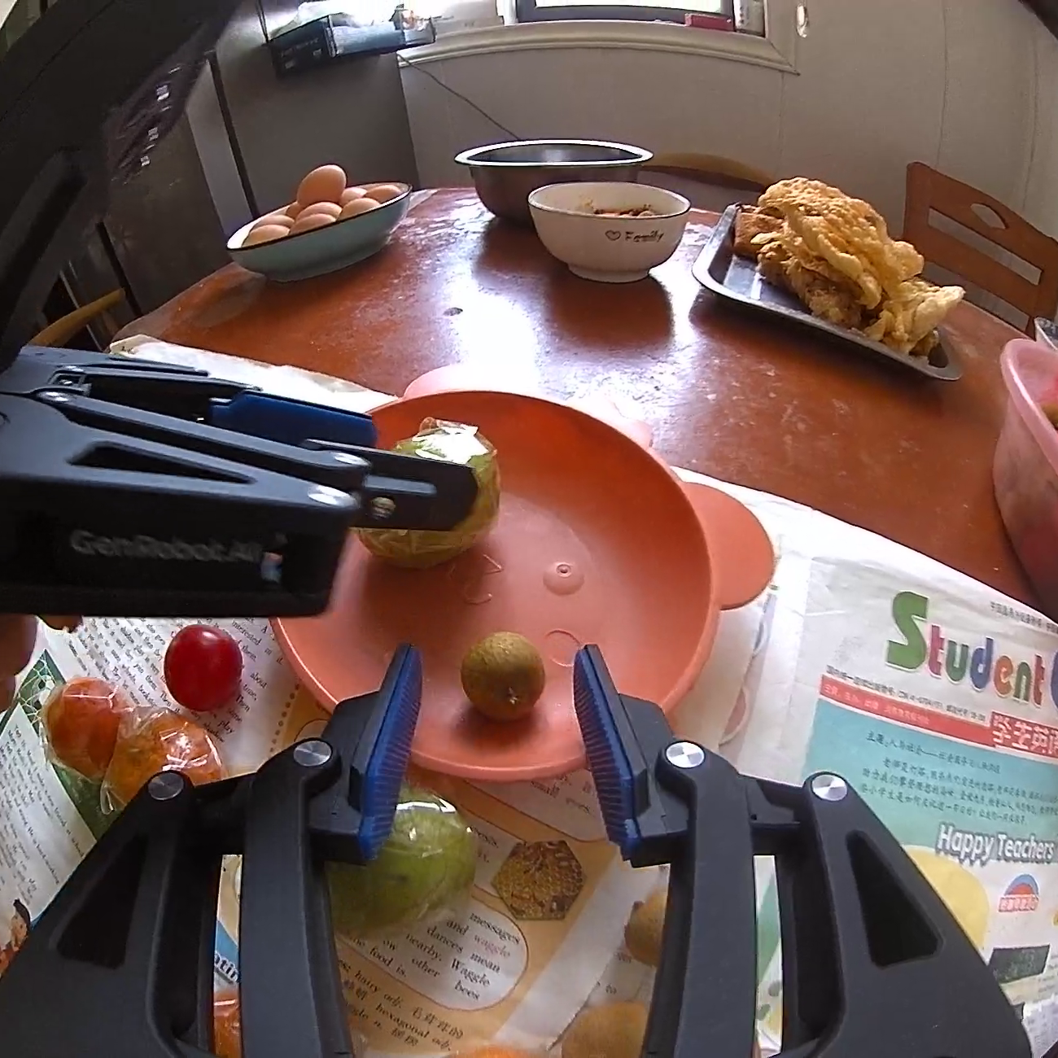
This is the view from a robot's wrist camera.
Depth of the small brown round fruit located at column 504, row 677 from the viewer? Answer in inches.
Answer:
Approx. 5.0 in.
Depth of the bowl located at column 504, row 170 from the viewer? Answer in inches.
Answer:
Approx. 13.2 in.
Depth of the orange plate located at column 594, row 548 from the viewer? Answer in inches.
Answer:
Approx. 6.7 in.
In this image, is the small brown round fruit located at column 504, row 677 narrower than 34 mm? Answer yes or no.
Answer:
Yes.
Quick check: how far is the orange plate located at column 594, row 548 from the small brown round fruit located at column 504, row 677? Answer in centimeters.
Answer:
Approx. 6.3 cm.
